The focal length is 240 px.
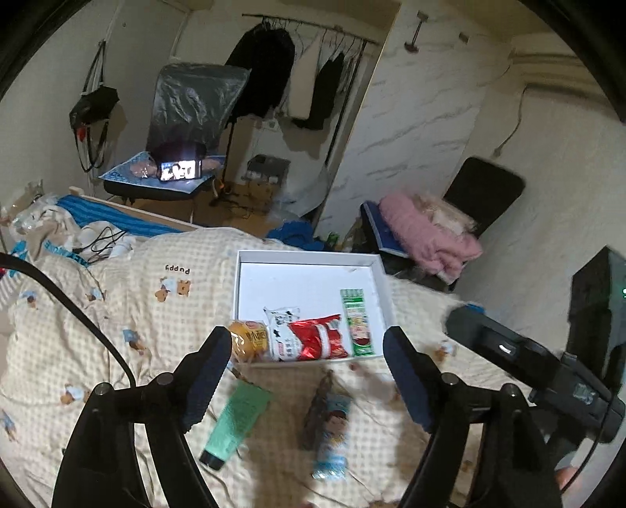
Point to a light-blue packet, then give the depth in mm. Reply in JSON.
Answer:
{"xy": [331, 437], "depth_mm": 275}

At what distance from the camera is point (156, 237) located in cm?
46.1

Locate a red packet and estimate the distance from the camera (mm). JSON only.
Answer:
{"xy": [317, 338], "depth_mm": 337}

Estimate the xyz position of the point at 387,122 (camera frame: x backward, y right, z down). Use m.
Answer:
(-1.073, 0.435, -0.773)

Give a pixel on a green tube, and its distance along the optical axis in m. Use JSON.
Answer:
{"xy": [234, 423], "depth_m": 0.265}

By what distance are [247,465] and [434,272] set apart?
816mm

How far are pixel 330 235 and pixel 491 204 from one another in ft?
3.09

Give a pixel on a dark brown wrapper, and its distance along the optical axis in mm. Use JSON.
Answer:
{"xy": [319, 406], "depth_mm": 311}

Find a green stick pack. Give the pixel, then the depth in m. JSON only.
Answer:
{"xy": [358, 322], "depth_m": 0.403}

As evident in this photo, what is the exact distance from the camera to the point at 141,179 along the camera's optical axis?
2.263ft

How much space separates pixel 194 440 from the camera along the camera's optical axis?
240 millimetres

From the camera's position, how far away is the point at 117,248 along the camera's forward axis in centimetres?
50.9

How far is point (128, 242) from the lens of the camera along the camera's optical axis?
0.55 m

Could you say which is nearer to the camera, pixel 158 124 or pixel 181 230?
pixel 181 230

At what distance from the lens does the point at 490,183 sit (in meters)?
0.80

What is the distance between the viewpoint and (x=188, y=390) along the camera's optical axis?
0.07m

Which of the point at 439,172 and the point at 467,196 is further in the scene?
the point at 439,172

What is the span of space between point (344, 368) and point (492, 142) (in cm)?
126.3

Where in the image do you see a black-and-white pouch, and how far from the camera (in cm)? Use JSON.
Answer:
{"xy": [280, 319], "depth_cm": 37.6}

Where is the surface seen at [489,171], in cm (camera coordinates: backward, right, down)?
(-80.6, 84.3, -43.6)

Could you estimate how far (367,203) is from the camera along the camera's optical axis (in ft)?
3.60

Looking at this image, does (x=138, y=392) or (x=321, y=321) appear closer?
(x=138, y=392)

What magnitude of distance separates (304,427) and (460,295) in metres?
0.98
